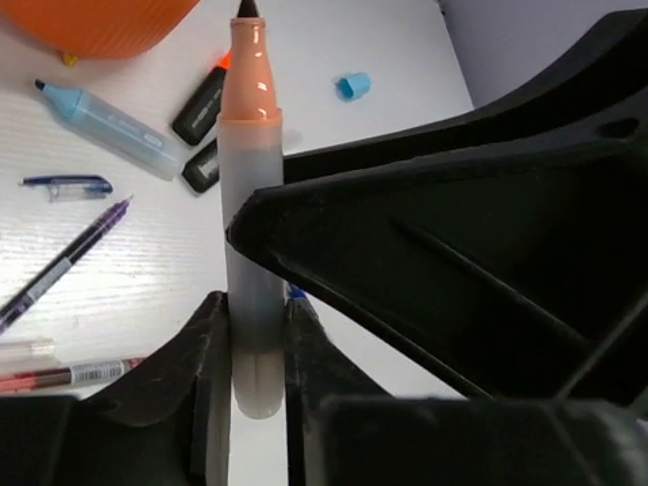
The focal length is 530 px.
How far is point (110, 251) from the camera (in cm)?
31.4
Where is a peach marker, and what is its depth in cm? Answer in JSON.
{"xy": [251, 118], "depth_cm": 10.8}
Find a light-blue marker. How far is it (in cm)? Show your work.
Location: (97, 119)
Edges: (37, 87), (181, 167)
Apparent size = √((181 - 37)² + (167 - 87)²) = 165 px
True size ≈ 9.9 cm
Depth = focal length · true size / apparent size = 530 · 9.9 / 165 = 31.8 cm
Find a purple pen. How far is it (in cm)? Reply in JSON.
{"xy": [38, 286], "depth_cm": 27.2}
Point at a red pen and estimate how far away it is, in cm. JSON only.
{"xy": [97, 371], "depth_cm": 27.9}
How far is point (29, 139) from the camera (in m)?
0.302
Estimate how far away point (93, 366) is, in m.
0.279
